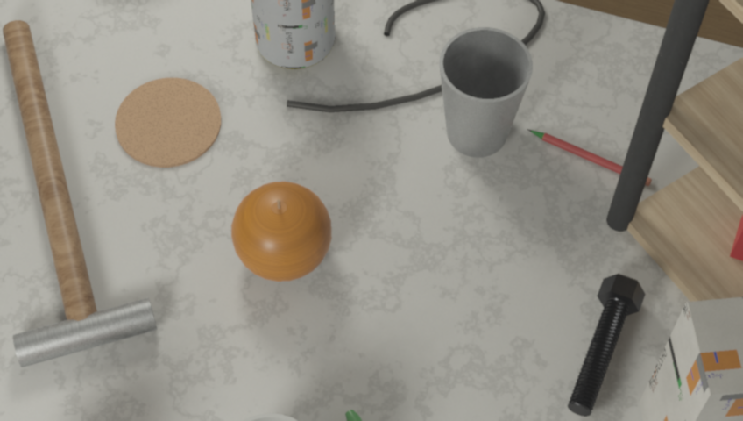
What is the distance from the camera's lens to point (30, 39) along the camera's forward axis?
1199mm

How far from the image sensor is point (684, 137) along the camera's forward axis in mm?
970

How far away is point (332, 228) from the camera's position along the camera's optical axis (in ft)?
3.68

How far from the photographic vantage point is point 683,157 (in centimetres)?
116.0

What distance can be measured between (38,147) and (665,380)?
0.56 metres

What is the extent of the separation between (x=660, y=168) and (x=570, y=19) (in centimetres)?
17.8

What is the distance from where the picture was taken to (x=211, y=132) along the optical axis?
45.92 inches

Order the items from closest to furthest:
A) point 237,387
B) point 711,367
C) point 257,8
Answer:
point 711,367, point 237,387, point 257,8

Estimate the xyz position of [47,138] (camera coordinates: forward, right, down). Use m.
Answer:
(1.139, -0.279, -0.062)

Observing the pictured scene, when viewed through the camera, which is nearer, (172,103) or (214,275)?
(214,275)

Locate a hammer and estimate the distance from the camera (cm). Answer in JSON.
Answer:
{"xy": [61, 228], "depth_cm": 109.1}

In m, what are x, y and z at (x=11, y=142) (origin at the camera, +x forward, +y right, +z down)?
(1.164, -0.317, -0.060)

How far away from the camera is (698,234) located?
43.60 inches

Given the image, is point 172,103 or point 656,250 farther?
point 172,103

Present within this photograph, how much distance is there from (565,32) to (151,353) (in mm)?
486

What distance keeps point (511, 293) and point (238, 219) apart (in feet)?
0.76

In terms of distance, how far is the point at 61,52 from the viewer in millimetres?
1216

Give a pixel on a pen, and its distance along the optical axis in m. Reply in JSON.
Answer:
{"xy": [581, 153], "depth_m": 1.154}

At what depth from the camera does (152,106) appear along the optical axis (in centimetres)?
118.0
